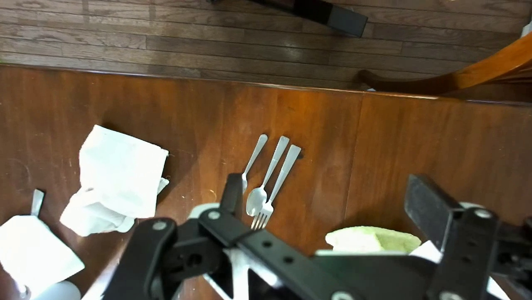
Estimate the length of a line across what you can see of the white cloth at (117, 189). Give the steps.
Actual span ≈ 13.6 cm
Endpoints: (80, 177), (155, 202)
Span in pixels = √((155 − 80)² + (202 − 177)²) = 79 px
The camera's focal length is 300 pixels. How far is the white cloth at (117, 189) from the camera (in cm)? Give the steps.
Depth = focal length × actual span / span in pixels = 300 × 13.6 / 79 = 51.6 cm
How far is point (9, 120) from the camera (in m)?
0.56
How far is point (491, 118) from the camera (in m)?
0.52
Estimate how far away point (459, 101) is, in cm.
51.3
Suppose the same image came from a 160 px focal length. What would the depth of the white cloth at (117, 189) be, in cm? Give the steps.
Depth = focal length × actual span / span in pixels = 160 × 13.6 / 79 = 27.5 cm
